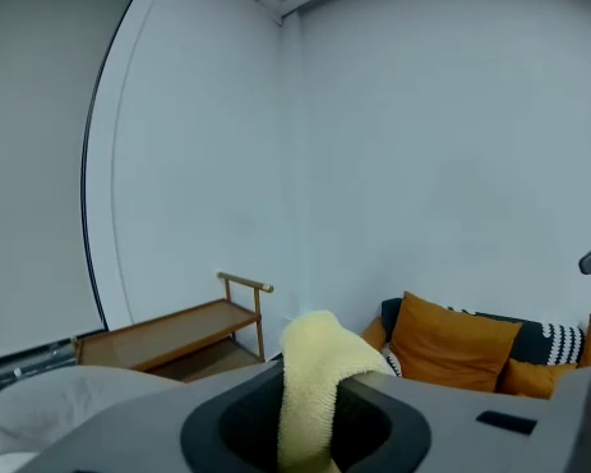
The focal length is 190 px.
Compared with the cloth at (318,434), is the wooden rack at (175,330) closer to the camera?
Nope

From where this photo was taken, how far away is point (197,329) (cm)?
59.8 centimeters

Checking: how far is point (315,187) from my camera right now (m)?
1.149 meters

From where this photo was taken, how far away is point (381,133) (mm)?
891 millimeters

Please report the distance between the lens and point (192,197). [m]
0.814 meters

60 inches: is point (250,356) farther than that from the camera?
Nope

